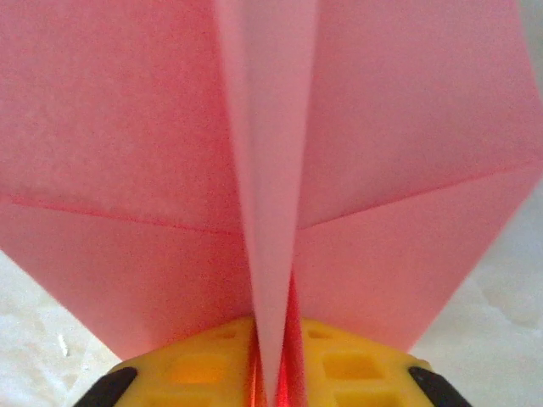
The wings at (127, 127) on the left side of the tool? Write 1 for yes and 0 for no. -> 1
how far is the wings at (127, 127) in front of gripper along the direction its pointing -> ~0.8 centimetres
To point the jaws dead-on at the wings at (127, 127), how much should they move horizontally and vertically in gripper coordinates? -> 3.4 centimetres left / 5.6 centimetres up
